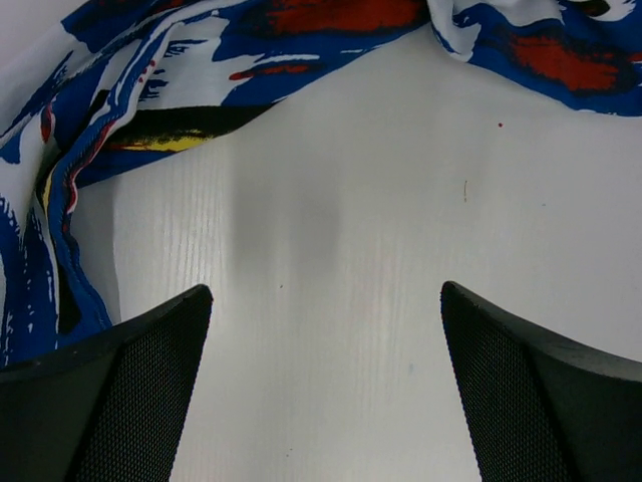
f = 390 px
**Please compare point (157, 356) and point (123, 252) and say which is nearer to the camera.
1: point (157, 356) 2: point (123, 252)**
1

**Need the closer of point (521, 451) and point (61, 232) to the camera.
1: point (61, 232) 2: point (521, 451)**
2

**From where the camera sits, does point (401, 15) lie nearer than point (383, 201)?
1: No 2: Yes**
2

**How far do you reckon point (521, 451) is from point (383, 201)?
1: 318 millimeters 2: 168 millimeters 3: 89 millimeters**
2

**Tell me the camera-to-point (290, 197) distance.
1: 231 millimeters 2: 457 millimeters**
1

